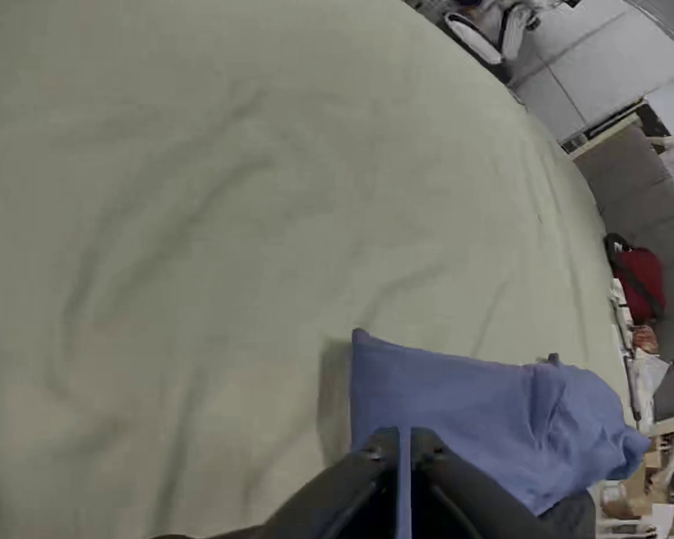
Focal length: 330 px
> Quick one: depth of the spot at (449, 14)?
193.9 cm
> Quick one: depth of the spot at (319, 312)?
19.5 cm
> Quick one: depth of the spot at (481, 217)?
36.1 cm
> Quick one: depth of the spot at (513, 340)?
29.2 cm
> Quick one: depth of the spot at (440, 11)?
217.5 cm
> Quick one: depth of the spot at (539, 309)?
35.3 cm
